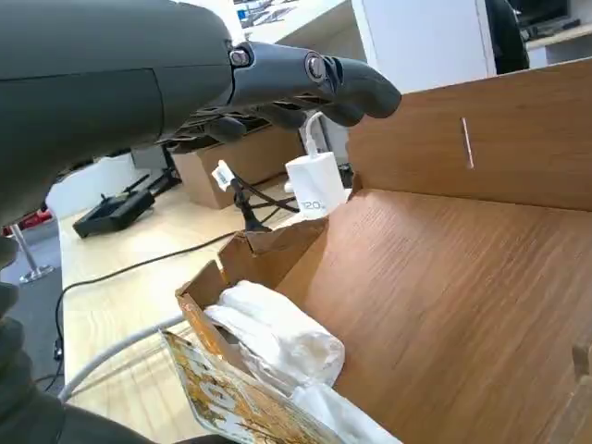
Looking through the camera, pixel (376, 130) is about 22.2 centimetres away.
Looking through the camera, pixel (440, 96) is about 17.5 centimetres away.
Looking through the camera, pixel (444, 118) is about 18.0 centimetres away.
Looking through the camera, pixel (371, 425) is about 13.4 centimetres away.
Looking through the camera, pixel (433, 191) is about 20.7 centimetres away.
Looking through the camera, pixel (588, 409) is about 7.3 centimetres away.
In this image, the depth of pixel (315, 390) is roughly 15.2 centimetres.
